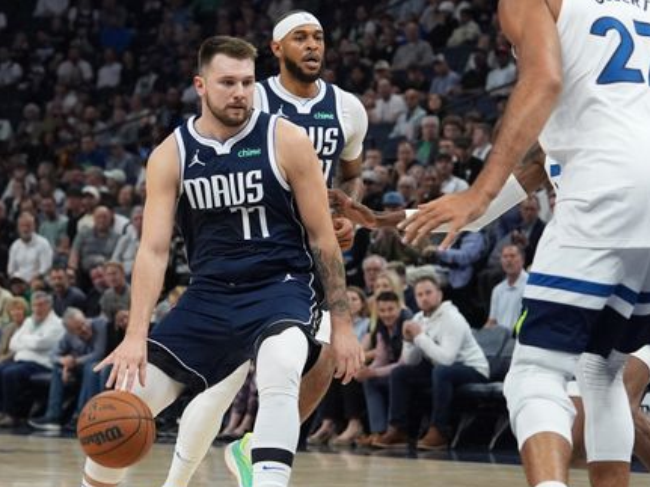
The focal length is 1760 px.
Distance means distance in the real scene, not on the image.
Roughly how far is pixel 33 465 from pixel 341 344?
679 centimetres

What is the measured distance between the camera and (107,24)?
29.1 meters

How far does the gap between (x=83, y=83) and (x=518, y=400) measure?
2371cm

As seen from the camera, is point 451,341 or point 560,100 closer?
point 560,100

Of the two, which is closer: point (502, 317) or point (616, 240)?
point (616, 240)

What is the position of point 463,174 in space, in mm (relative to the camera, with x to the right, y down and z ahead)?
(1340, -670, 16976)

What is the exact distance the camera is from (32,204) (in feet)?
72.8

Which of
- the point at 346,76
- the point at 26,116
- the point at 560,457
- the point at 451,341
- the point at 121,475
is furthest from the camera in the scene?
the point at 26,116

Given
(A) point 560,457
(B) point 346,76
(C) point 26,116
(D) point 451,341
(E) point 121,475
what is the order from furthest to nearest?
(C) point 26,116 > (B) point 346,76 > (D) point 451,341 > (E) point 121,475 > (A) point 560,457

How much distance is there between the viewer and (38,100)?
1130 inches

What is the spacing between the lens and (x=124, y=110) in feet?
85.6

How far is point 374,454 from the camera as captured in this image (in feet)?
47.6

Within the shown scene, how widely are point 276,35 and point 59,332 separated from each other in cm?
1134

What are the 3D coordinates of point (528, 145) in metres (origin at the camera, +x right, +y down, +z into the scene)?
(0.57, -0.27, 4.88)

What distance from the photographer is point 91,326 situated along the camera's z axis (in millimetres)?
18359

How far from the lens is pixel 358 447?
50.8 ft

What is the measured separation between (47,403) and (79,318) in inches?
68.0

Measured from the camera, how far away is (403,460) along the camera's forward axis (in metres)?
13.8

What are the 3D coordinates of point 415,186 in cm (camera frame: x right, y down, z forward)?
(86, -55, 1675)

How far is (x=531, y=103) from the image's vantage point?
491 cm

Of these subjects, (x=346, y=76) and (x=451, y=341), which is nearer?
(x=451, y=341)

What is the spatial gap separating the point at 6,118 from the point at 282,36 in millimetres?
21143

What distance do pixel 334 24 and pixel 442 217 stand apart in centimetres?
2152
